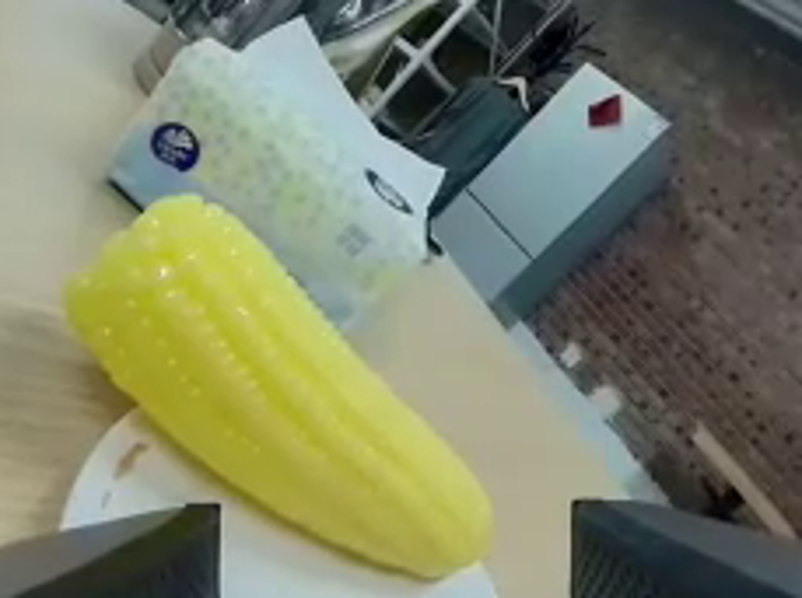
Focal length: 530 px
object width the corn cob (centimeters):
4.6
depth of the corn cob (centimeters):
11.8
